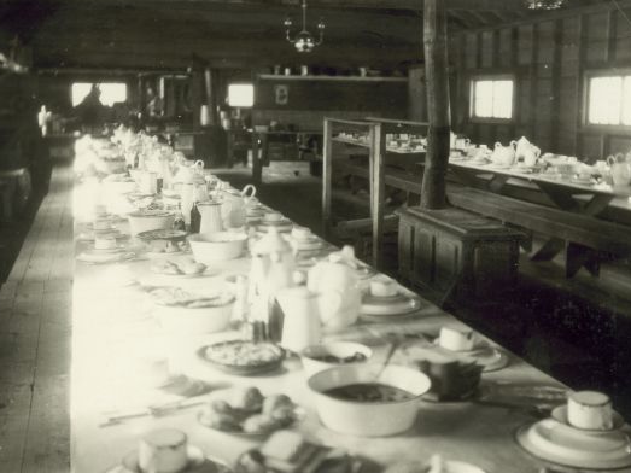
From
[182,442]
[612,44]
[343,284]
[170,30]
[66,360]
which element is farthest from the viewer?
[170,30]

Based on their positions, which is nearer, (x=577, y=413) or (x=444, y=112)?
(x=577, y=413)

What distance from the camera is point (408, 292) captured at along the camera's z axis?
3.14m

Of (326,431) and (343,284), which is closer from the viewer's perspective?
(326,431)

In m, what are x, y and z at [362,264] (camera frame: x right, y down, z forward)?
(0.21, 0.13, 3.51)

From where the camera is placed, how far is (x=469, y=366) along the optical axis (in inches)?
80.7

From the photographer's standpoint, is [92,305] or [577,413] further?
[92,305]

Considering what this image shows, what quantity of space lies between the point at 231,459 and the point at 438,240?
4.11 m

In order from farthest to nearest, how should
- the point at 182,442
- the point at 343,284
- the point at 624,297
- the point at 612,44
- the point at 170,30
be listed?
the point at 170,30
the point at 612,44
the point at 624,297
the point at 343,284
the point at 182,442

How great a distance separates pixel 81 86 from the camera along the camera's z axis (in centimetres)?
2844

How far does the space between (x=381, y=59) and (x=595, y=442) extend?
55.0ft

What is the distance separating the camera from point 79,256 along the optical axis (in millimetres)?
3862

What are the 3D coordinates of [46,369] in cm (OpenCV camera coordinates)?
(-161, 80, 473)

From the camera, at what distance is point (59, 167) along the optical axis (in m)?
13.6

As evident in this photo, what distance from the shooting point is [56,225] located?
29.0 ft

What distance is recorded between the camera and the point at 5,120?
16291mm

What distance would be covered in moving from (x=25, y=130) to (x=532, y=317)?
13663 millimetres

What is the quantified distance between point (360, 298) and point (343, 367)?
0.78 metres

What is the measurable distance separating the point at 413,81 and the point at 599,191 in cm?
1216

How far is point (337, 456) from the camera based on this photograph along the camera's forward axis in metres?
1.61

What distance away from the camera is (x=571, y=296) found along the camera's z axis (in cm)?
662

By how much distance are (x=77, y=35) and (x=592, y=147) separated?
10.8 metres

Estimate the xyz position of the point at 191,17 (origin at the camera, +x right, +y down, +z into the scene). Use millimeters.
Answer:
(-2629, -4633, 16700)
